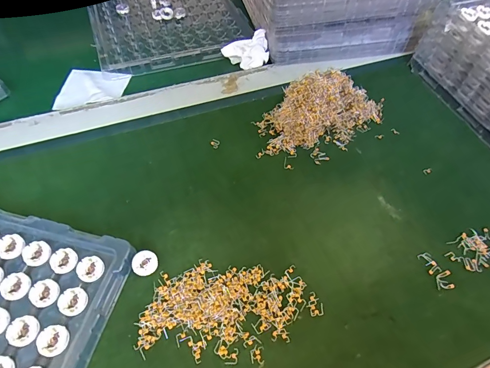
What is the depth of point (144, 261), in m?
0.31
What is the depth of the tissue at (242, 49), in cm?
50.2
